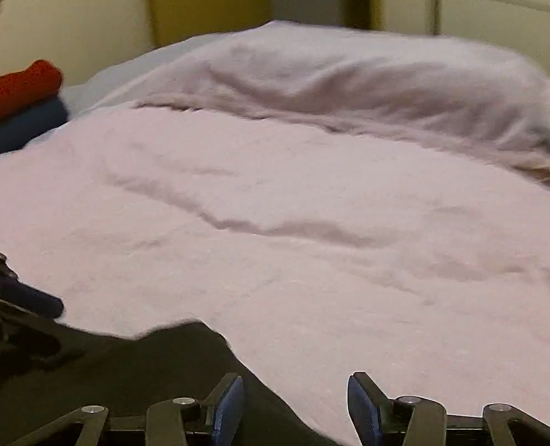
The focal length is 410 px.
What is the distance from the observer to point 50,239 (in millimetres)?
479

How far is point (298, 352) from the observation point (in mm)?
264

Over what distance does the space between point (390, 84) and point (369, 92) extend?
36 millimetres

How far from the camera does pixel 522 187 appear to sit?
1.369ft

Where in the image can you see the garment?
[16,409]

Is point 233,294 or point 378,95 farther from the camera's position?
point 378,95

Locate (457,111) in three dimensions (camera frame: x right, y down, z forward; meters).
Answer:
(0.255, -0.166, 0.529)

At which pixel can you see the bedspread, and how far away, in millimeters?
[403, 232], 387 millimeters

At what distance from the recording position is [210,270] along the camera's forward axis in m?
0.381

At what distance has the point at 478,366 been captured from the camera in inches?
8.87

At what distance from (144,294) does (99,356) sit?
0.124 m

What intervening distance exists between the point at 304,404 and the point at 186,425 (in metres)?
0.153

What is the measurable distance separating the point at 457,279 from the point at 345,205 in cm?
15.8

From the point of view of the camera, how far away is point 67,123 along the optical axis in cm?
96.8

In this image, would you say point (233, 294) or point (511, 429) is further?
point (233, 294)

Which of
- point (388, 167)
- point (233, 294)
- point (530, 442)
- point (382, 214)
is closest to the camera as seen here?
point (530, 442)

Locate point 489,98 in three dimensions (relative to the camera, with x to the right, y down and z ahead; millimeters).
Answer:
(299, -188, 511)

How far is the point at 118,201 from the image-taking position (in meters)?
0.549

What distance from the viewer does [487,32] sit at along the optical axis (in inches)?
60.72
